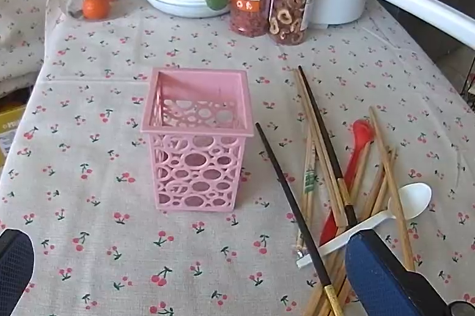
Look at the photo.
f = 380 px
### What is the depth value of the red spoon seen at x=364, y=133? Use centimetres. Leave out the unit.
39.5

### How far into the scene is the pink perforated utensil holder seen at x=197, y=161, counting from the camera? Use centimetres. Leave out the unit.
28.3

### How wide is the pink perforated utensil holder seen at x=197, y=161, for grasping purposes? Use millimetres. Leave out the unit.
69

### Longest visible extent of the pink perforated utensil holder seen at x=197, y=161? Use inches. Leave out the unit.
4.7

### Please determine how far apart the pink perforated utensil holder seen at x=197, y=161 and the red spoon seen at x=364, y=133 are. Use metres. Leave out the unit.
0.221

